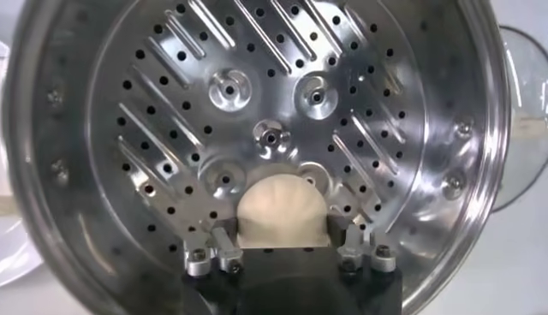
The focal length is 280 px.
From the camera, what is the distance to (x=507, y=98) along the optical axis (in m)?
0.187

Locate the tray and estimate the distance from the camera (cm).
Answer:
(257, 104), 22.9 cm

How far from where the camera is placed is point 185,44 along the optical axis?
0.213 meters

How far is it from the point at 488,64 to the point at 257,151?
0.173m

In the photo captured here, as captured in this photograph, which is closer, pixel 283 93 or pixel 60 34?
pixel 60 34

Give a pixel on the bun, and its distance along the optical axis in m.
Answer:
(282, 209), 0.225 m

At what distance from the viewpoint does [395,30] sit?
235 mm

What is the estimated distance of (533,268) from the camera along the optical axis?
1.655 feet

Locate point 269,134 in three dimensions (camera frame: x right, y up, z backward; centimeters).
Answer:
(-0.6, 2.3, -23.5)

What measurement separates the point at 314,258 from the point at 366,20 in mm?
193

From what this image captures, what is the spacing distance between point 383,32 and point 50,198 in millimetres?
267

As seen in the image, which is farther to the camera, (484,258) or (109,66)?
(484,258)

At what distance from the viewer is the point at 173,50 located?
0.212 meters

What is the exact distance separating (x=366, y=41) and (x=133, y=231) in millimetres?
245

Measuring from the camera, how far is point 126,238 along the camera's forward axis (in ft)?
0.707

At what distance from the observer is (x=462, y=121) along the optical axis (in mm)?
213

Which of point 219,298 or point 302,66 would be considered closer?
point 219,298

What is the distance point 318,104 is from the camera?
0.238 m

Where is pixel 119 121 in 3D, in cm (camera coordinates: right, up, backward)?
(-12.1, 3.1, -21.6)
